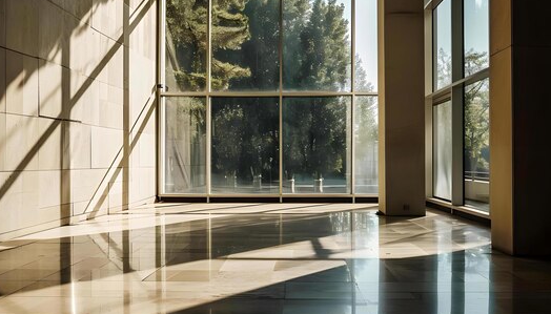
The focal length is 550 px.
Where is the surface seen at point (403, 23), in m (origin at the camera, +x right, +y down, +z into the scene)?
(2.97, -3.10, 12.56)

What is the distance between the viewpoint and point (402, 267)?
6435 mm

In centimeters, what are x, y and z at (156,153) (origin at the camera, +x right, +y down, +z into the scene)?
(-364, -10, 1669)

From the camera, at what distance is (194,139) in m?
17.0

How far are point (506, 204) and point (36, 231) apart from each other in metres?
7.75

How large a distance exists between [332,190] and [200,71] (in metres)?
5.55

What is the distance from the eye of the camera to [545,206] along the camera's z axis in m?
7.12

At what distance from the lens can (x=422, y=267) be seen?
642 centimetres

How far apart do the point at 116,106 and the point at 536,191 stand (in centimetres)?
994

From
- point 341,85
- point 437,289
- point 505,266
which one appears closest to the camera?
point 437,289

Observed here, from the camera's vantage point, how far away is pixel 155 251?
763cm

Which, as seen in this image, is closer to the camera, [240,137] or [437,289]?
[437,289]

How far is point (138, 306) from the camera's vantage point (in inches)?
187

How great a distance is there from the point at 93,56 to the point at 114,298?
8.28m

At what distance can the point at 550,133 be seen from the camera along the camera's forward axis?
23.5 feet

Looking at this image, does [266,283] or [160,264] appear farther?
[160,264]

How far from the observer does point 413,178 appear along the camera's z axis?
1255 centimetres

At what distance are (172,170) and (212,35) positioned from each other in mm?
4452

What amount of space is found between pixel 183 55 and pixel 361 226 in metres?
9.22

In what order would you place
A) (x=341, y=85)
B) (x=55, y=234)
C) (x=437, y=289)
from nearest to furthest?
1. (x=437, y=289)
2. (x=55, y=234)
3. (x=341, y=85)

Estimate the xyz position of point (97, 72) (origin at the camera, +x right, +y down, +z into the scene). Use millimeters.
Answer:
(-4023, -1900, 12350)

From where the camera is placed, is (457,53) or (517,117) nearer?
(517,117)

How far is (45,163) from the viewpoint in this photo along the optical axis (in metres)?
10.0
